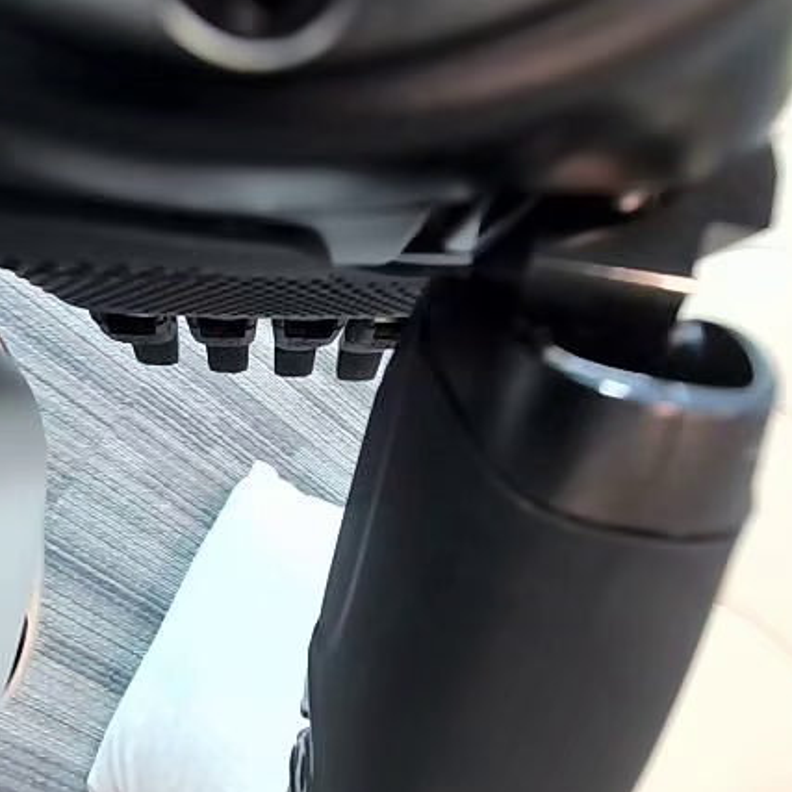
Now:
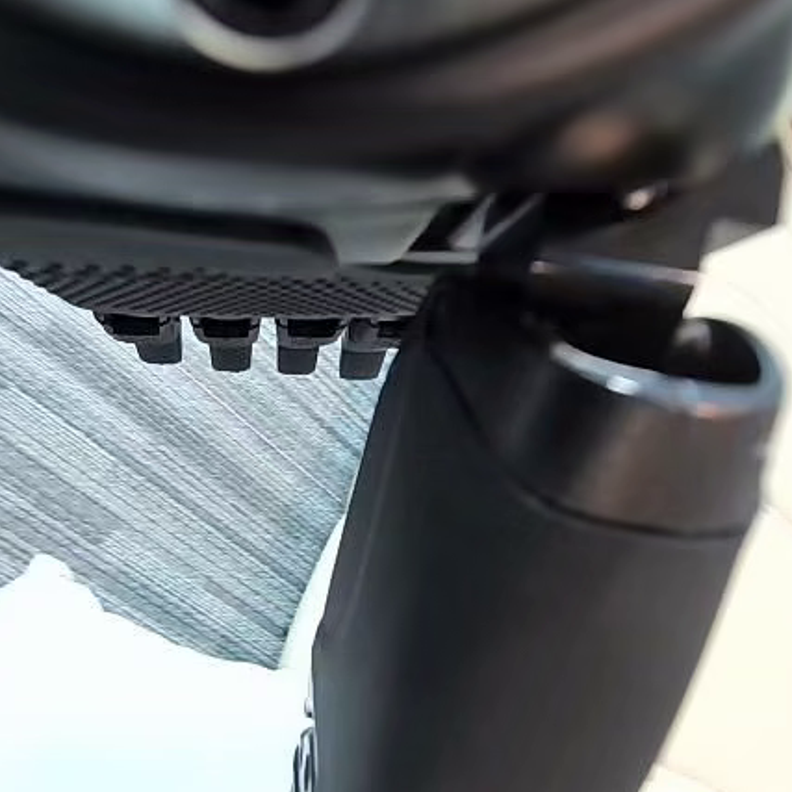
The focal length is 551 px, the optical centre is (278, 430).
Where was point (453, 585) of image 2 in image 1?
on the gripper
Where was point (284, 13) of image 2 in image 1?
on the gripper
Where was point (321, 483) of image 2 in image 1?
hidden
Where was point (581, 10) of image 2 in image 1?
on the gripper
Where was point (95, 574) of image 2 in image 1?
[294, 475]
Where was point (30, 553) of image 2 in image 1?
[256, 458]
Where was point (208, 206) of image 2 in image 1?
on the gripper
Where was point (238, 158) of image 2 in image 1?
on the gripper
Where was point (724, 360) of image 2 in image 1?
on the gripper
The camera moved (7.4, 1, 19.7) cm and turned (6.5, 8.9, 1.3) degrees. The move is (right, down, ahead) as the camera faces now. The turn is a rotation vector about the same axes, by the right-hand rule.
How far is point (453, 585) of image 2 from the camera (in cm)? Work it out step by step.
Match in image 1: it moves with the camera, so can't triangulate
Depth: about 5.4 cm
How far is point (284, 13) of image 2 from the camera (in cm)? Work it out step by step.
Match in image 1: it moves with the camera, so can't triangulate
Depth: about 3.8 cm
